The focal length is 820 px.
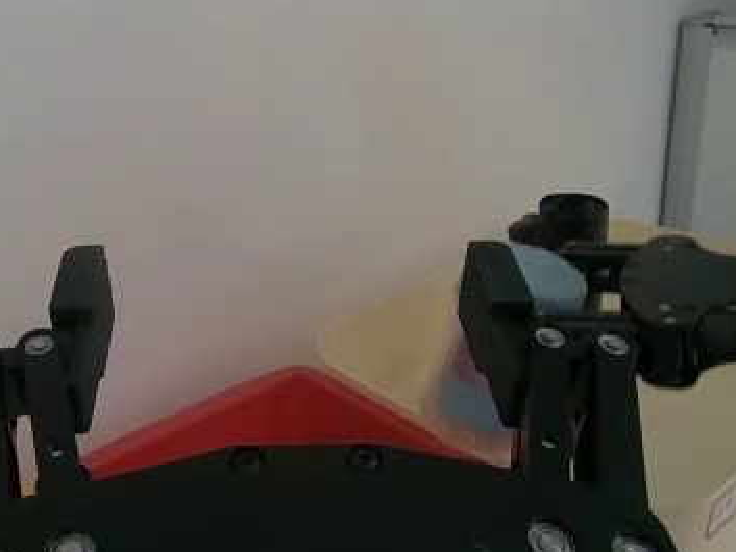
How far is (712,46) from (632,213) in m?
0.17

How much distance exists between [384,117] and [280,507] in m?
0.50

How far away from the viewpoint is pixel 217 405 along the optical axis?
20.05 inches

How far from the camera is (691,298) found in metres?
0.31

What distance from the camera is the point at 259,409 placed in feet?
1.70

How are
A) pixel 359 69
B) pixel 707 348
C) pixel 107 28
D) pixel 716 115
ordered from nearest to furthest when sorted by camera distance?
pixel 707 348, pixel 107 28, pixel 359 69, pixel 716 115

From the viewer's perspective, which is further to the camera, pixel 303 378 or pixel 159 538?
pixel 303 378

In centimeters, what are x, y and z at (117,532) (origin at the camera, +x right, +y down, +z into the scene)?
(-3.4, 3.5, 11.1)

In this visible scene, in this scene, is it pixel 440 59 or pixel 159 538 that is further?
pixel 440 59

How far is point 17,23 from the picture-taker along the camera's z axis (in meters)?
0.37

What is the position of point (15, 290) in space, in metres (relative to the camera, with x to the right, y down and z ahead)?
(-0.183, 0.008, 0.410)

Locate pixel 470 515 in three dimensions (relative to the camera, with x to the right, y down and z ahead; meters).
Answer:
(0.013, 0.032, 0.116)

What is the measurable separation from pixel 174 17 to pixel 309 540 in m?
0.38

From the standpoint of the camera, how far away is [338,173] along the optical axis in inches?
22.71

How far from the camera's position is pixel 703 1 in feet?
2.79

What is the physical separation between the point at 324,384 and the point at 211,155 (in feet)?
0.53

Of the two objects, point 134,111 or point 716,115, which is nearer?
point 134,111

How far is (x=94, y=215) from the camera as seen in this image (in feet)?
1.43

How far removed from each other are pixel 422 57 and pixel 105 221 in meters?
0.27

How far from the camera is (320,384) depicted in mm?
528

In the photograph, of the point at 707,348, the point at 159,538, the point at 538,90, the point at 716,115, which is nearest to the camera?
the point at 159,538

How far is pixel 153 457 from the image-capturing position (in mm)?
471

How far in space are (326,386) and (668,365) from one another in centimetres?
26.3
